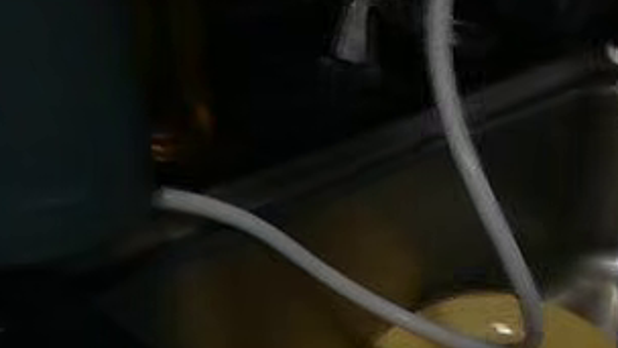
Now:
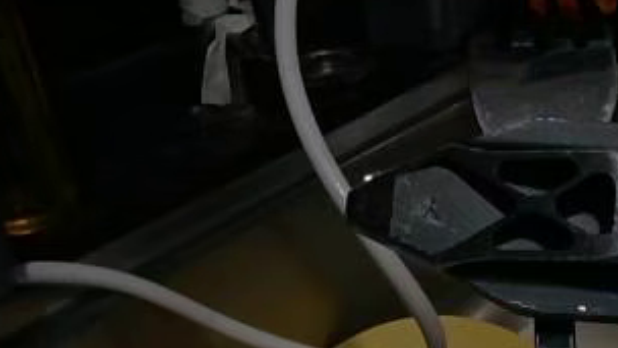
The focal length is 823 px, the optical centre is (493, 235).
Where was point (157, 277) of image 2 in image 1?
[274, 220]
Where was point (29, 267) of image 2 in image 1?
[165, 193]
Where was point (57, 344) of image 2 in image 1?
[179, 270]
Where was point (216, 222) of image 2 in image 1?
[334, 175]
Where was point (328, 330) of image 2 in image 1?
[415, 294]
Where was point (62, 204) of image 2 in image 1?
[198, 136]
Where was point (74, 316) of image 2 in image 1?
[197, 246]
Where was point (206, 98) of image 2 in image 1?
[342, 54]
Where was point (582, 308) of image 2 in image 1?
moved
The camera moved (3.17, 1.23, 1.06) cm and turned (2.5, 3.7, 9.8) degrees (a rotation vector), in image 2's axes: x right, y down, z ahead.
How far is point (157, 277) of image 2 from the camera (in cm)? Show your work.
Match in image 1: (274, 220)
Lens distortion: small
With the camera's turn undone = (274, 220) rotated by (-2.5, -3.7, -9.8) degrees = (220, 299)
Disparity in x = 220 - 157 = 63 px
Pixels from centre = 220 - 493 = -273 px
Depth = (focal length * move right - pixels from centre * move ahead) / disparity = (823 * 3.17 - (-273) * 1.06) / 63 = (2608.91 - (-289.38)) / 63 = 2898.29 / 63 = 46.0 cm
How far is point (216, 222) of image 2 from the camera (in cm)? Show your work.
Match in image 1: (334, 175)
Lens distortion: small
With the camera's turn undone = (334, 175) rotated by (-2.5, -3.7, -9.8) degrees = (274, 243)
Disparity in x = 274 - 216 = 58 px
Pixels from centre = 274 - 493 = -219 px
Depth = (focal length * move right - pixels from centre * move ahead) / disparity = (823 * 3.17 - (-219) * 1.06) / 58 = (2608.91 - (-232.14)) / 58 = 2841.05 / 58 = 49.0 cm
